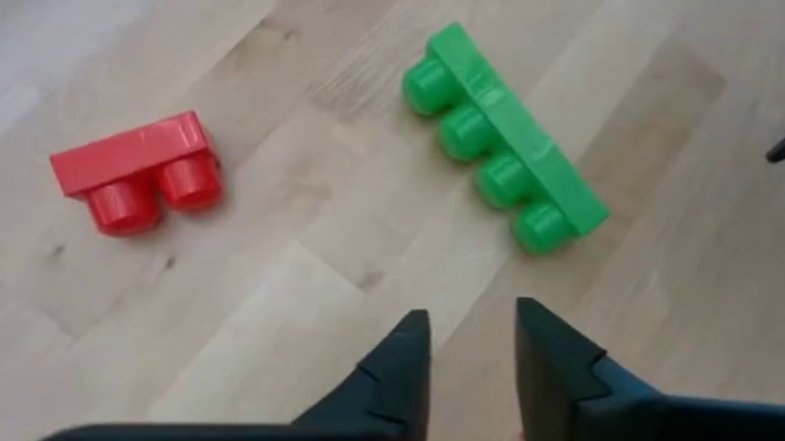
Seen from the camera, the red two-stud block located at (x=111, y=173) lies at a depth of 0.18 meters.
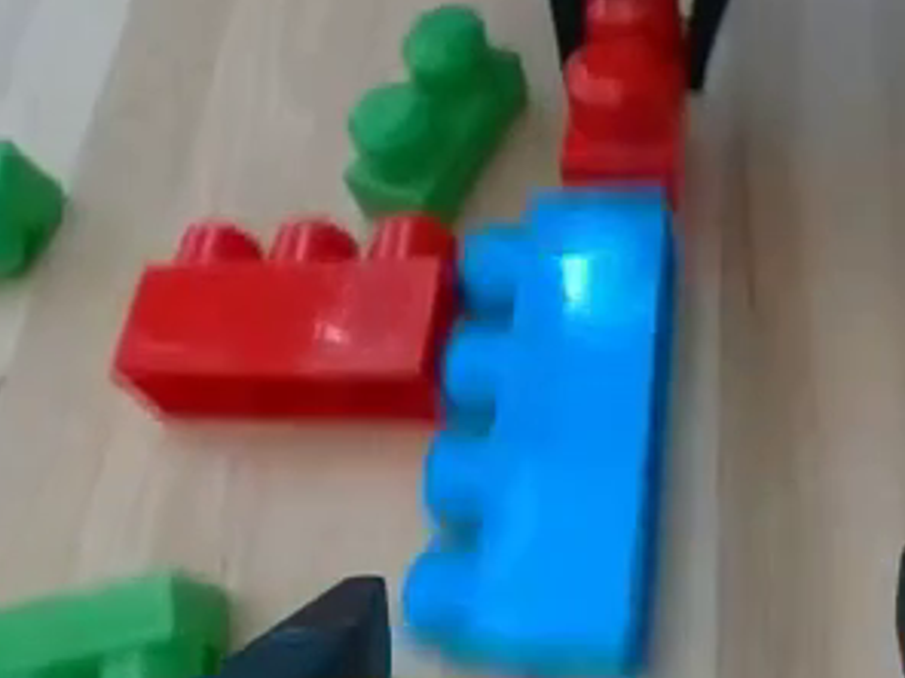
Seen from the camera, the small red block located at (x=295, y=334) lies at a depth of 0.28 meters.
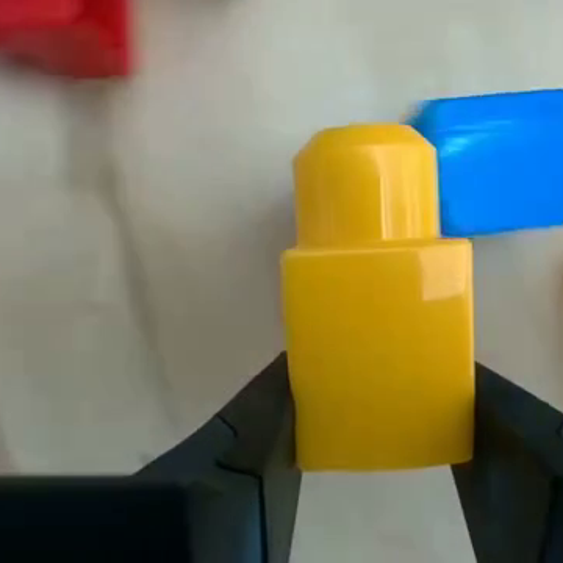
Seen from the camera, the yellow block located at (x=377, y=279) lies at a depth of 0.08 meters.
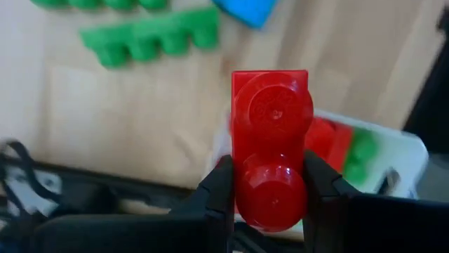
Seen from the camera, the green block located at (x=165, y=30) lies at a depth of 0.20 meters.
